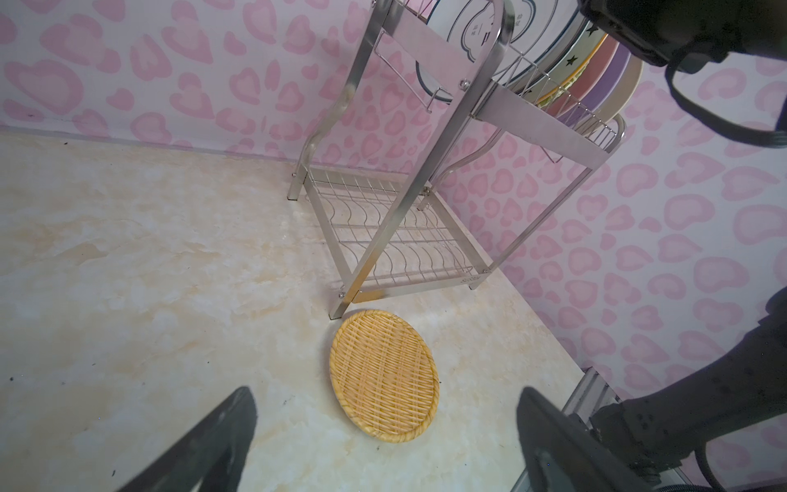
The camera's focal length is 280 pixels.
Q: In the wrist camera, up or down from the end effector centerline, how far is the white dark-rimmed round plate seen at (545, 23)? I need it in m.
A: 0.155 m up
Q: What's the fingertip-to-target distance if the target is the yellow woven plate seen at (383, 371)? I need it in m.
A: about 0.344 m
Q: The white dark-rimmed round plate seen at (545, 23) — depth? I need it in m.
A: about 0.297 m
Q: In this wrist-cam shot, is the white dark-rimmed round plate seen at (545, 23) right of the fingers? Answer yes or no.
A: yes
